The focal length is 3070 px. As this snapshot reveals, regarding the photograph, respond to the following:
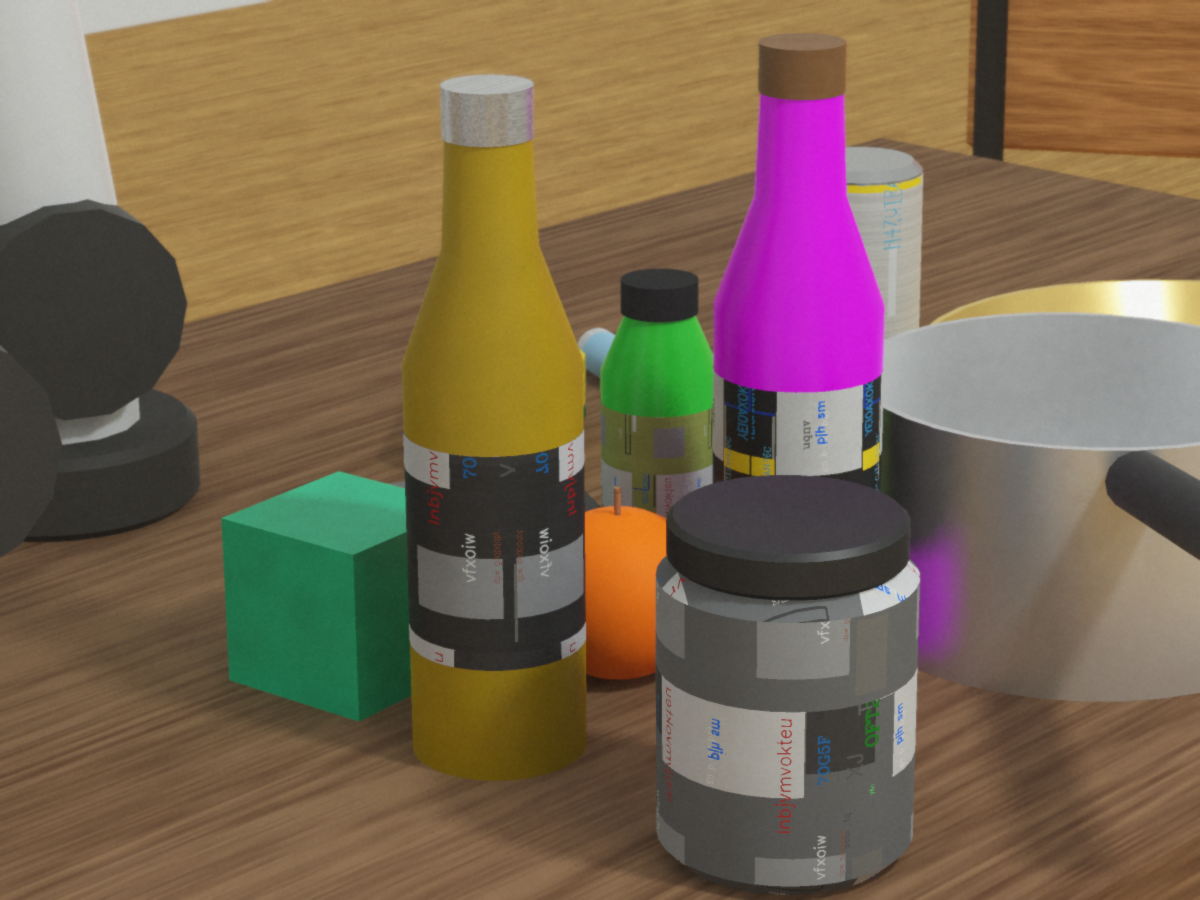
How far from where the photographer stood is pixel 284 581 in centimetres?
108.4

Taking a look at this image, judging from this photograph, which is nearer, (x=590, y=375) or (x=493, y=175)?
(x=493, y=175)

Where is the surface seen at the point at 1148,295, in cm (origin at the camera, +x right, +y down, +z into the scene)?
(25.7, -7.2, 144.3)

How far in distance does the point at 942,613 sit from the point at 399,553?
0.643 ft

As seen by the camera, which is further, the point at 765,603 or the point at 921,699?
the point at 921,699

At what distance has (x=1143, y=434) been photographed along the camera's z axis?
1.221m

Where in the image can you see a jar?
[786, 683]

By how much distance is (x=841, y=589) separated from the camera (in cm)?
91.9

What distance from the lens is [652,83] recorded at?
5.908m

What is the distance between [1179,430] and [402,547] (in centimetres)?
32.8

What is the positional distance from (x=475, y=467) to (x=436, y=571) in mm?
41

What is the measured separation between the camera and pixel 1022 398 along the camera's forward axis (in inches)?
48.22

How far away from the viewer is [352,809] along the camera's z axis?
39.84 inches

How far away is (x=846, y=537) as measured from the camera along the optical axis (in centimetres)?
92.7

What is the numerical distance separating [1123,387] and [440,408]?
343mm

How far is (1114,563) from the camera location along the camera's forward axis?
1073 millimetres

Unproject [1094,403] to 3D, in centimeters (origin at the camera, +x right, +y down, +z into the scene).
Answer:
(19.7, -1.9, 122.4)
